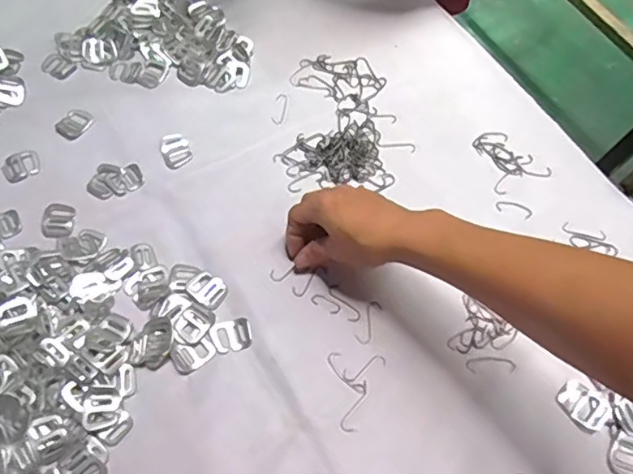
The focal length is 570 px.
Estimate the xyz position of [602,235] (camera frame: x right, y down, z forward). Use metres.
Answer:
(0.272, -0.001, 0.544)

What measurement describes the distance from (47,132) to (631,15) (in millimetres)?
2300

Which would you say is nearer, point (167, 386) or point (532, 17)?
point (167, 386)

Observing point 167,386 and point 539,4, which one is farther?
point 539,4

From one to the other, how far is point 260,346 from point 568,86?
1754mm

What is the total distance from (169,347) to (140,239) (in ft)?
0.353

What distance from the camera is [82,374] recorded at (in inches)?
17.65

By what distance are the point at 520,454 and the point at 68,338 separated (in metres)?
0.372

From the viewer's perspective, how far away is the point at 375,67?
2.060ft

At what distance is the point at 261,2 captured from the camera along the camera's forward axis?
2.159 ft

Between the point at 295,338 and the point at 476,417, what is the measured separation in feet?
0.527

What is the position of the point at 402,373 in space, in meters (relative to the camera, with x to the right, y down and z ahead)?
(0.072, 0.114, 0.476)

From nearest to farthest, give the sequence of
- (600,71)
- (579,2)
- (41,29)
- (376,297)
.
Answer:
(376,297) < (41,29) < (579,2) < (600,71)

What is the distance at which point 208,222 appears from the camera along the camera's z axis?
1.751 ft

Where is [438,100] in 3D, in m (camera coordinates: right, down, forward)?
(0.130, -0.145, 0.608)

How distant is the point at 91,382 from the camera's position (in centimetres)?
44.8

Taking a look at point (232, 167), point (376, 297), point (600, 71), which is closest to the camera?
point (376, 297)

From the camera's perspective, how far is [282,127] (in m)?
0.582

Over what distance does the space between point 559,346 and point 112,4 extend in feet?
1.892

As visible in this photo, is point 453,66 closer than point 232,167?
No

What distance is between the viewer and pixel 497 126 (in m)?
0.592

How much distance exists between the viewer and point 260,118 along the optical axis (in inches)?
23.01

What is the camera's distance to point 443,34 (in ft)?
2.127
